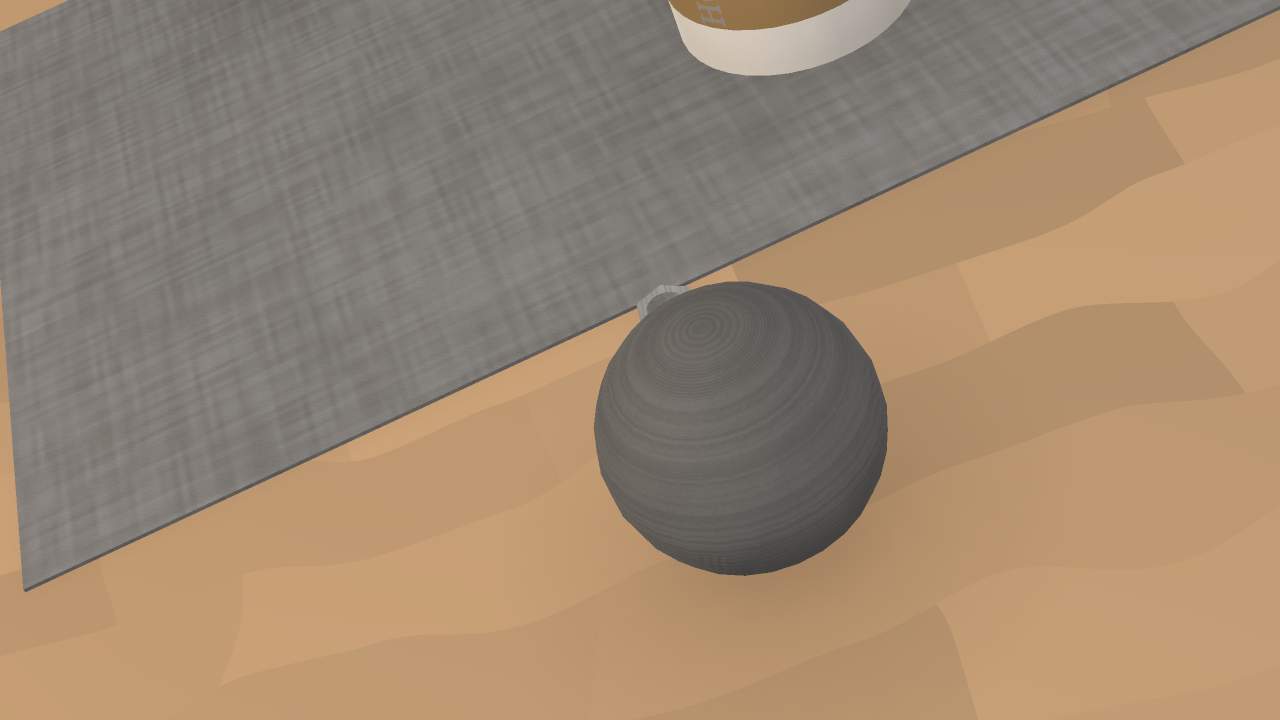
[request] Going by depth from the camera, is the spot at x=487, y=420 the nearer one relative to the ball at x=741, y=428? Reply YES or NO.
[reply] NO.
[request] Going by depth from the camera, is the spot at x=956, y=410 the nearer one relative to the spot at x=843, y=30? Reply YES or NO.
[reply] YES.
[request] Going by depth from the camera, is the spot at x=806, y=354 the nearer one relative to the spot at x=527, y=318? Reply YES or NO.
[reply] YES.
